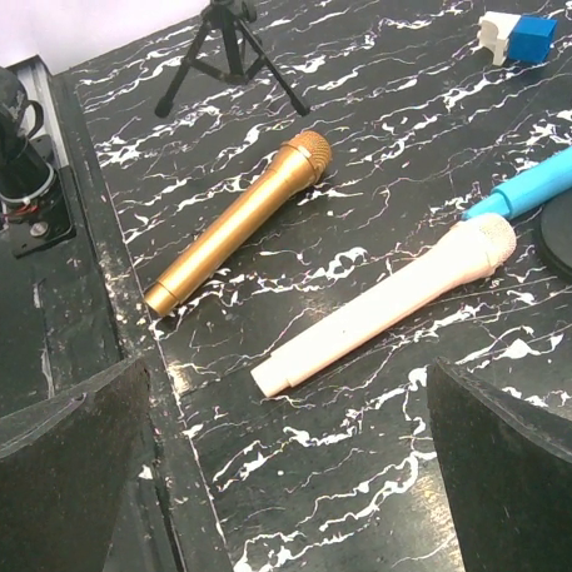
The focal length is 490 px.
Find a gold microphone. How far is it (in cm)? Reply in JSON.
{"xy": [298, 165], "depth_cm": 46.9}
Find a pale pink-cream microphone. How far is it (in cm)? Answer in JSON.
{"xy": [477, 244], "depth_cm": 37.7}
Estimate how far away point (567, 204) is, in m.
0.414
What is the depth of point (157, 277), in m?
0.473
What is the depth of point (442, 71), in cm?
56.5
